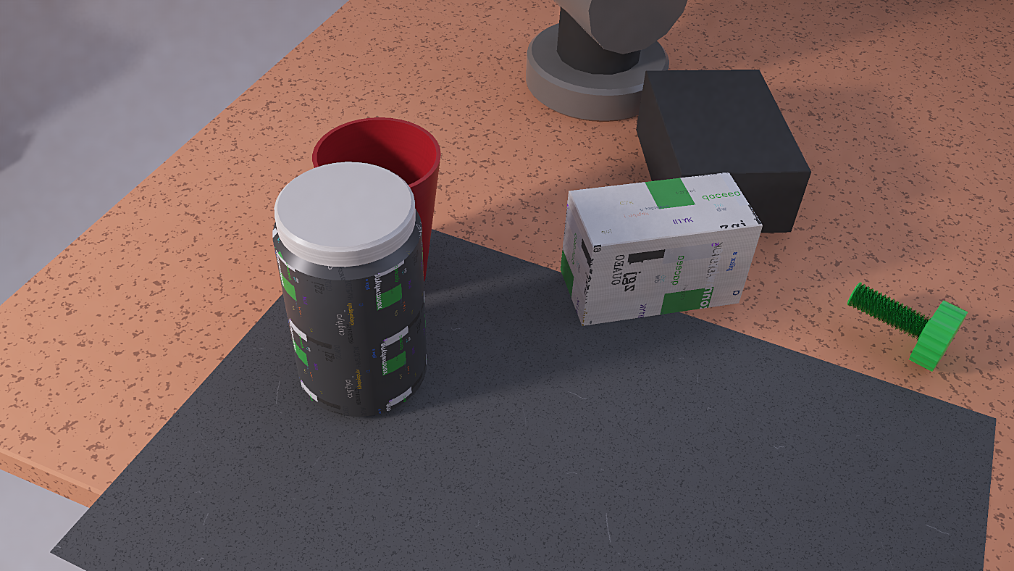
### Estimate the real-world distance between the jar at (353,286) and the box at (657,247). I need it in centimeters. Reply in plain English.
They're about 22.2 centimetres apart.

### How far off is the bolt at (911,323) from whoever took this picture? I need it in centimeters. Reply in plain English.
Looks like 64.8 centimetres.

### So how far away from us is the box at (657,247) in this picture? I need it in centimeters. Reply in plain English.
Somewhere near 62.9 centimetres.

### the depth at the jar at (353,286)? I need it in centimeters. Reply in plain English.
It's about 51.5 centimetres away.

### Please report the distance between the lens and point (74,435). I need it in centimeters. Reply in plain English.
58.7 centimetres from the camera.

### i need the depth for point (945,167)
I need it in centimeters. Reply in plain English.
Maybe 82.5 centimetres.

